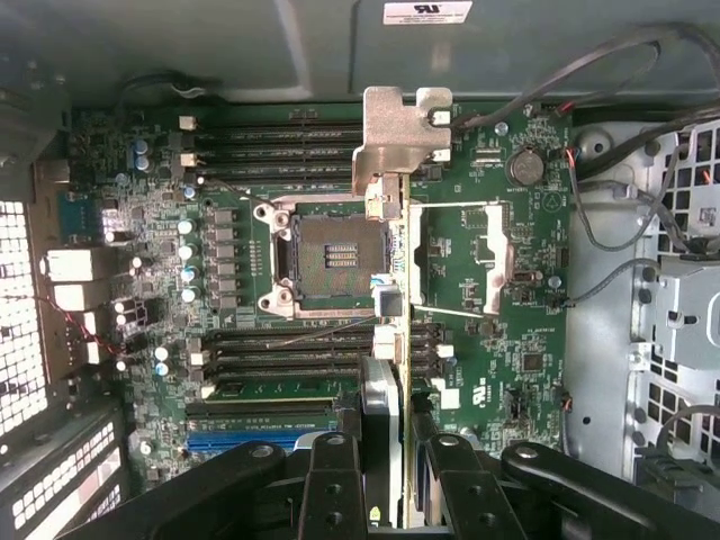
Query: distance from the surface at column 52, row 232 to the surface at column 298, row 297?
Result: About 0.143 metres.
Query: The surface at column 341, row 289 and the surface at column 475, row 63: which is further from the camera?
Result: The surface at column 341, row 289.
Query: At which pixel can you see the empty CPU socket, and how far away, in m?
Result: column 326, row 253, 0.271 metres
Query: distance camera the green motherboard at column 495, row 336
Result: About 0.283 metres.
